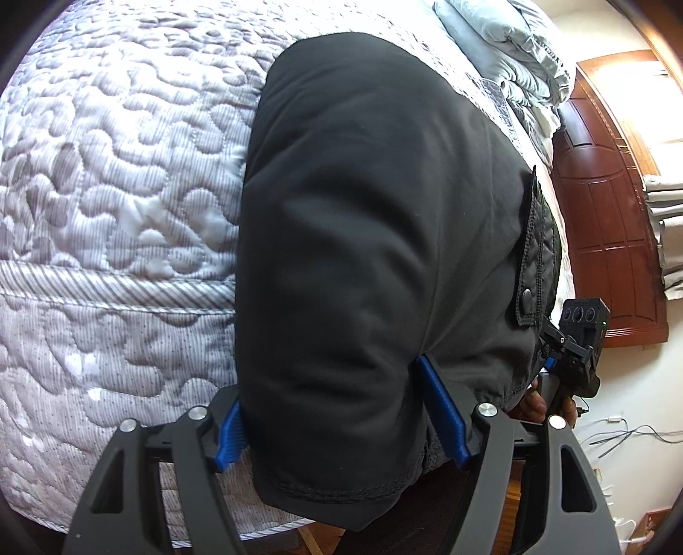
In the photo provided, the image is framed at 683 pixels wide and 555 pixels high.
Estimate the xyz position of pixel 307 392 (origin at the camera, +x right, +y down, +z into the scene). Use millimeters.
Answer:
(-11, 33, 79)

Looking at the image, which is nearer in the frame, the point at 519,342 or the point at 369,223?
the point at 369,223

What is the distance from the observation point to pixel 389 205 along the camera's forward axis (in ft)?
0.29

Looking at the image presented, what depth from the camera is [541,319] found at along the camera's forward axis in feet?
0.55

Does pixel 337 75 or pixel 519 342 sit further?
pixel 519 342

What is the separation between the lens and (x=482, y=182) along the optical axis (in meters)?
0.13

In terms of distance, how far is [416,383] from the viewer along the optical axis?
10.2 centimetres

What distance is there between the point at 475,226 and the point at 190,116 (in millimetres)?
166

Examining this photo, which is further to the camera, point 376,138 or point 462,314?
point 462,314

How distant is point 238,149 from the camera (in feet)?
0.38

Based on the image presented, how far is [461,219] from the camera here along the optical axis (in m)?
0.12

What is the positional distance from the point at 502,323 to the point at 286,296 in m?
0.14

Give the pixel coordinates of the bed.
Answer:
(107, 192)

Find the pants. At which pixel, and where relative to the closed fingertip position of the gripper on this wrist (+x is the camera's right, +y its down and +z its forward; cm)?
(376, 239), offset (1.2, -5.2, -4.2)

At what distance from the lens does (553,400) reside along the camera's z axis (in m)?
0.22

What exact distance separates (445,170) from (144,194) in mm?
139

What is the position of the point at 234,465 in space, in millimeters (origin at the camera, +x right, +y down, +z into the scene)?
(-51, 83, 97)

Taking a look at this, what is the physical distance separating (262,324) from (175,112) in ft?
0.40

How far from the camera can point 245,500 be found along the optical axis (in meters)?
0.10
